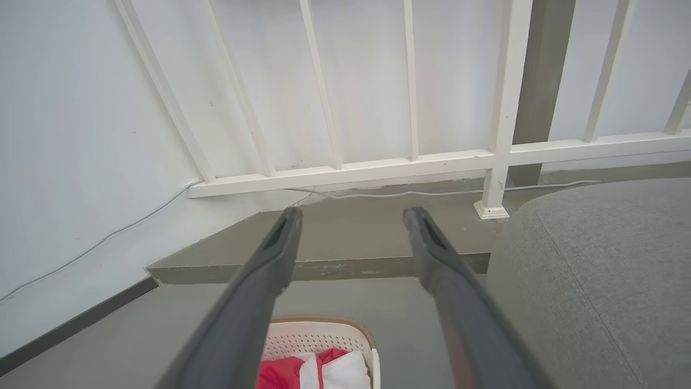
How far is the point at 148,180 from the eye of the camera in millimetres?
716

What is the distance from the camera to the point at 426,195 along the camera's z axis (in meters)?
0.872

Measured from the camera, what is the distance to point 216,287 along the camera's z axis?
2.540ft

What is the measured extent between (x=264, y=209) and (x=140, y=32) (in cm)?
60.9

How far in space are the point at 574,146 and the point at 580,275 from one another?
1.623 feet

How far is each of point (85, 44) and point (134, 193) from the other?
1.205 feet

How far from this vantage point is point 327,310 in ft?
2.135

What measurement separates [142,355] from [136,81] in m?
0.677

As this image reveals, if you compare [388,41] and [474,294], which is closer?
[474,294]

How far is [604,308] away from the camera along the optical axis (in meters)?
0.235

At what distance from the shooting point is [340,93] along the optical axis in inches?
33.64

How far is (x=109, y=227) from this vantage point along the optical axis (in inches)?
27.35

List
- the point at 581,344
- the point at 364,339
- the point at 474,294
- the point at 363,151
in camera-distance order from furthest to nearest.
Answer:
1. the point at 363,151
2. the point at 364,339
3. the point at 581,344
4. the point at 474,294

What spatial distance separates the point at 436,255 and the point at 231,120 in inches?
33.40

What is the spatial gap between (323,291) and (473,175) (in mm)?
619

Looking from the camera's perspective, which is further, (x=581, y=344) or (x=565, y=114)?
(x=565, y=114)

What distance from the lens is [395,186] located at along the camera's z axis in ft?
3.134

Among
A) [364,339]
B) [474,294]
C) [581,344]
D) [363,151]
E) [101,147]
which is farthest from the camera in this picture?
[363,151]

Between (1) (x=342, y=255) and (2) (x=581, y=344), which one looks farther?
(1) (x=342, y=255)

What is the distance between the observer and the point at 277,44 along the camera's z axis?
77.6 centimetres

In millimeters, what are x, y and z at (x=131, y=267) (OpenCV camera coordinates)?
(-647, 228, 764)

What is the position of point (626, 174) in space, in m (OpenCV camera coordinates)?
(0.880, -0.052, 0.800)

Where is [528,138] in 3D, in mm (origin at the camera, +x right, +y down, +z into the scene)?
(558, -162, 808)
